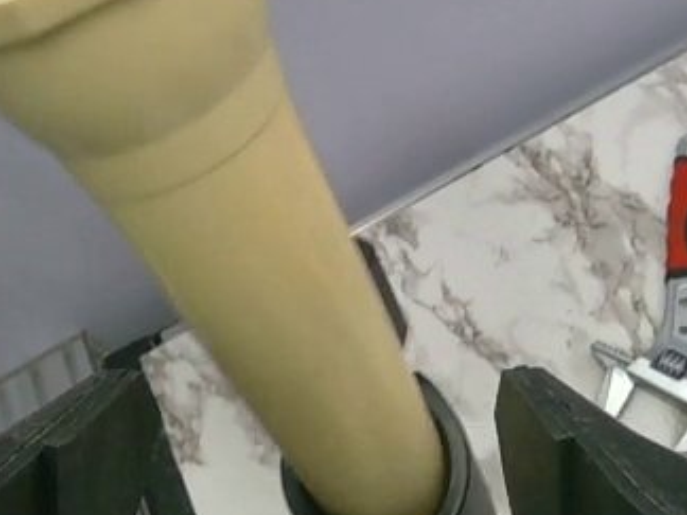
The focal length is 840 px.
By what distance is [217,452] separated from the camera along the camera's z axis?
0.578 metres

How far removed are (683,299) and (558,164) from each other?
6.26 inches

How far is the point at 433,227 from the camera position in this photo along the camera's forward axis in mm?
645

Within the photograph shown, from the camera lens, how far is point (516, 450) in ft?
0.436

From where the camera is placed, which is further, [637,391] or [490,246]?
[490,246]

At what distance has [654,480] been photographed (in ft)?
0.294

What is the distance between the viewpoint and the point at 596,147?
647 mm

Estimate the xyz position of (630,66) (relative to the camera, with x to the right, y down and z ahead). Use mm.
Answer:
(254, -168, 735)

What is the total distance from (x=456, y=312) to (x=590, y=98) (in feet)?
0.762

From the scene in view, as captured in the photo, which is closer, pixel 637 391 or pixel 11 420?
pixel 637 391

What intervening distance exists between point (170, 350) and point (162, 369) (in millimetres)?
17

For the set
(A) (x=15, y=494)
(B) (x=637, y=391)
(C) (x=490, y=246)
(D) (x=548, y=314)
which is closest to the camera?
(A) (x=15, y=494)

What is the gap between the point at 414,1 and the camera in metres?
0.597

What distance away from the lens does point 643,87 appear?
671 millimetres

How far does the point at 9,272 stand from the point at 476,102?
38.5cm

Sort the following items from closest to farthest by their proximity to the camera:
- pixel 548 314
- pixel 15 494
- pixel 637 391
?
pixel 15 494 < pixel 637 391 < pixel 548 314

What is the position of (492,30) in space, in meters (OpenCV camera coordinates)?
(0.115, -0.175, 0.644)

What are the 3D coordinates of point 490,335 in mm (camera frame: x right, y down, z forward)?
(102, 54, 572)

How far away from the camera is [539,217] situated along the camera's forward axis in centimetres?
62.2

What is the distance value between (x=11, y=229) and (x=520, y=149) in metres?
0.389

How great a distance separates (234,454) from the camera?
1.878 ft

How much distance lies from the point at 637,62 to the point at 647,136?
12.7 centimetres
